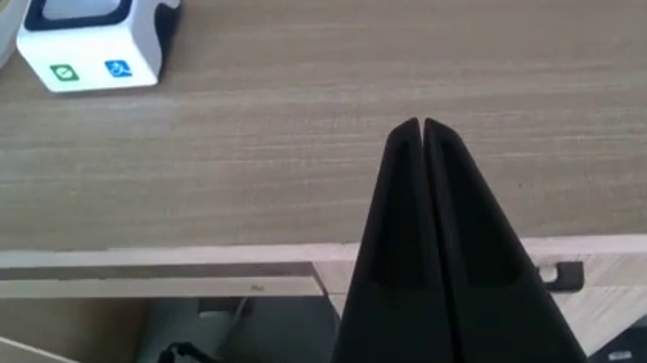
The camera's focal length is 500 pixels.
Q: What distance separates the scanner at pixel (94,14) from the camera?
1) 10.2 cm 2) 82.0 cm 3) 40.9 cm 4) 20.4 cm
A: 3
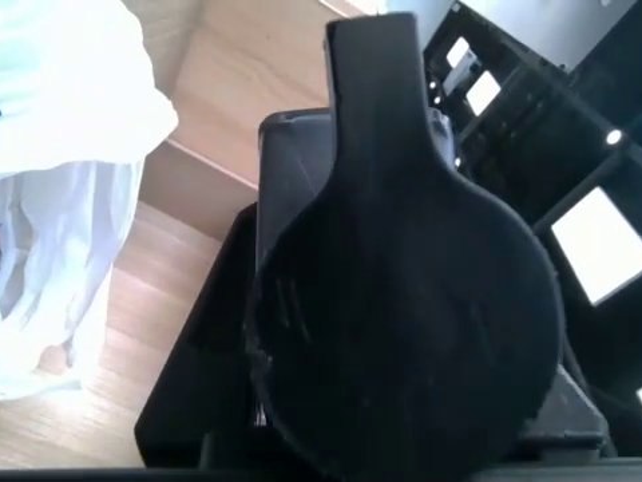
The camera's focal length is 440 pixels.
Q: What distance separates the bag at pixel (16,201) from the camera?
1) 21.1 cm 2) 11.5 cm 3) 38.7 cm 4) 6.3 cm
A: 3
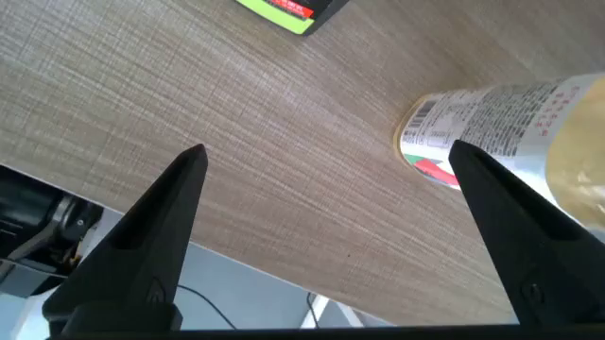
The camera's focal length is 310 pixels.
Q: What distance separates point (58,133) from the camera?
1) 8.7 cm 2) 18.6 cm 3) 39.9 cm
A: 2
